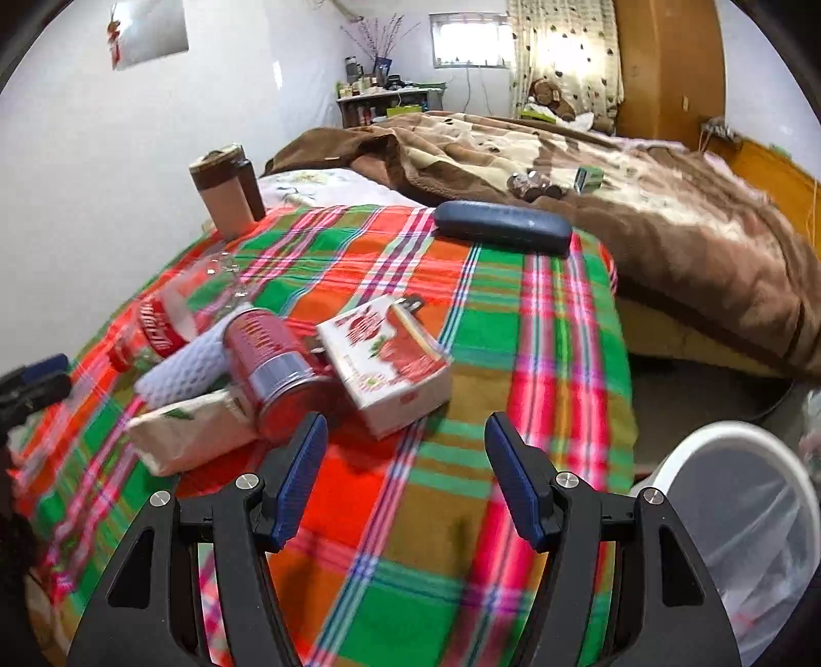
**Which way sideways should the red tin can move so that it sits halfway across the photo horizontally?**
Right.

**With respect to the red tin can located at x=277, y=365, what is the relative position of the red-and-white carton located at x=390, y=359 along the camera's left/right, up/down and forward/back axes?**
5.6 cm right / 0.2 cm up / 1.5 cm forward.

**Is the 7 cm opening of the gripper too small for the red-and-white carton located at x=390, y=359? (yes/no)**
No.

